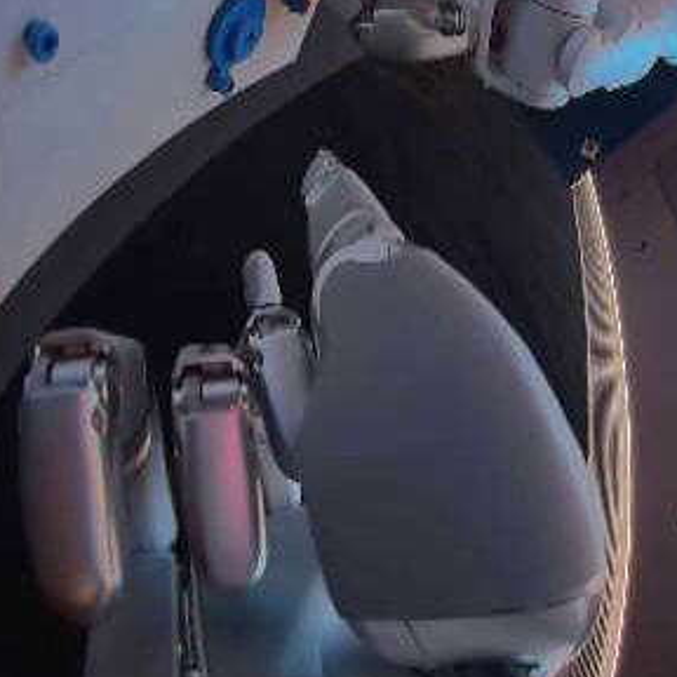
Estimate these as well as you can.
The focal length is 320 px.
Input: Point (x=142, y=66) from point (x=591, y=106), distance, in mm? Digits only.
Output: 3093
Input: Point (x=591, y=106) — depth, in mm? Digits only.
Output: 1828
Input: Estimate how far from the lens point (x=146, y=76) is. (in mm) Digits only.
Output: 166
